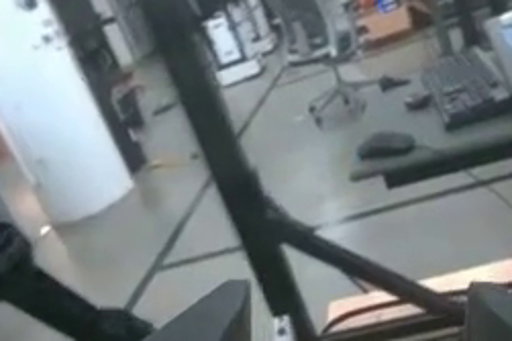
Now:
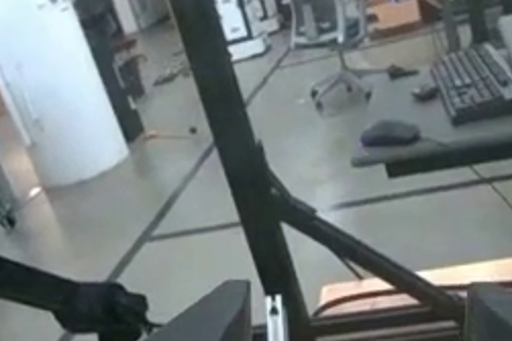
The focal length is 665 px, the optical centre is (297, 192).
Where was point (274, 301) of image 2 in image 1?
[281, 321]
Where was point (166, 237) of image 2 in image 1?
[176, 265]
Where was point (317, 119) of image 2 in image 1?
[317, 134]
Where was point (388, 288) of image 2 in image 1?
[393, 300]
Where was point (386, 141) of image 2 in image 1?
[382, 153]
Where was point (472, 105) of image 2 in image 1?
[464, 109]
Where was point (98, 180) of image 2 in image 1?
[106, 214]
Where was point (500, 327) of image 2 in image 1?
on the gripper
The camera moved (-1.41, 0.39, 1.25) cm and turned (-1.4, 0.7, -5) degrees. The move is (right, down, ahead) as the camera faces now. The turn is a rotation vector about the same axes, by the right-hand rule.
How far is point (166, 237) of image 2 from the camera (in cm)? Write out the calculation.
Match in image 1: (176, 265)
Lens distortion: small
With the camera's turn undone = (176, 265) rotated by (1.4, -0.7, 5) degrees = (163, 238)
Disparity in x = 163 - 166 = -3 px, too small to triangulate
Depth by eye: about 348.5 cm
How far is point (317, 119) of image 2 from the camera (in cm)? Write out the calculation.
Match in image 1: (317, 134)
Lens distortion: small
With the camera's turn undone = (317, 134) rotated by (1.4, -0.7, 5) degrees = (315, 119)
Disparity in x = 315 - 317 = -2 px, too small to triangulate
Depth by eye: about 466.8 cm
